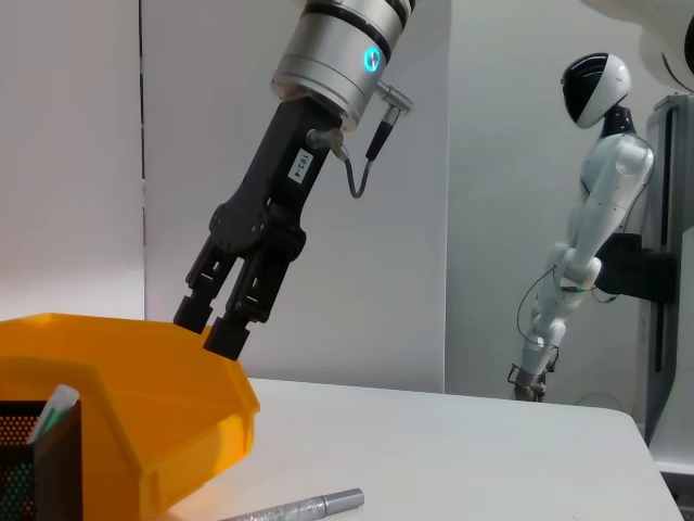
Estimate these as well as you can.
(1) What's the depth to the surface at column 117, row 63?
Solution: The camera is 81.2 cm from the surface at column 117, row 63.
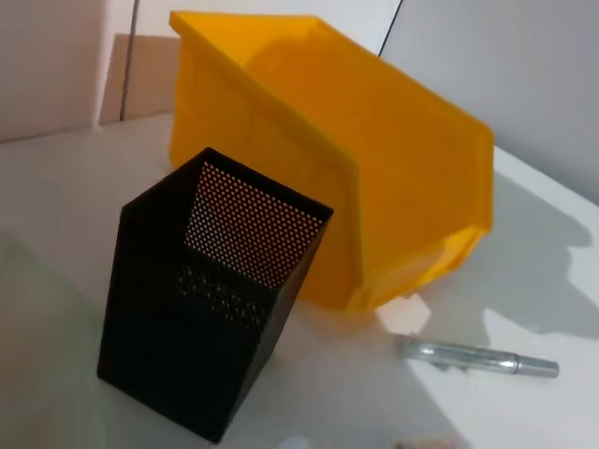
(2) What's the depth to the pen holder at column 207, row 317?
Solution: The camera is 23.6 cm from the pen holder at column 207, row 317.
